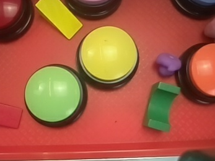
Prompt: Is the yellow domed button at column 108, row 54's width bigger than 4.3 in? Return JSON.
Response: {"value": false}

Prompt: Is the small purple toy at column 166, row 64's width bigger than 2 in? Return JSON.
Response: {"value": false}

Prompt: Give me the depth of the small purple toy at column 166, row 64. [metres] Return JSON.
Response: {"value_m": 0.268}

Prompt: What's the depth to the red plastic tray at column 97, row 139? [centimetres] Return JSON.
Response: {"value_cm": 29.0}

